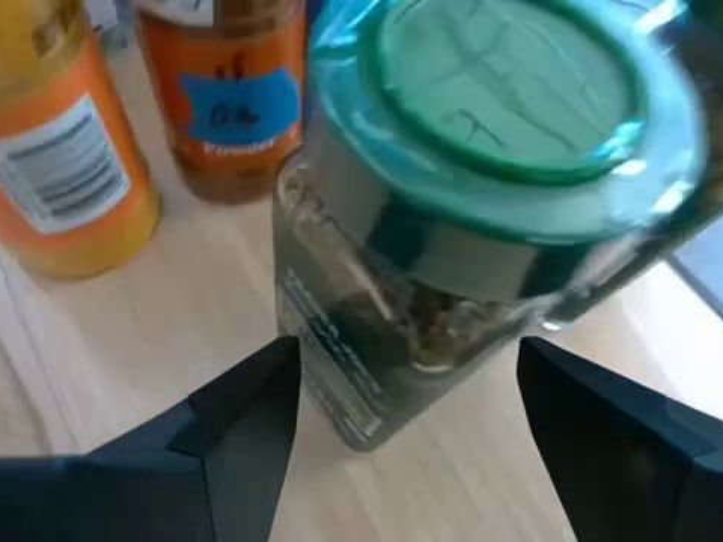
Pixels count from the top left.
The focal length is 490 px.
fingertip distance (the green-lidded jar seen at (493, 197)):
64 mm
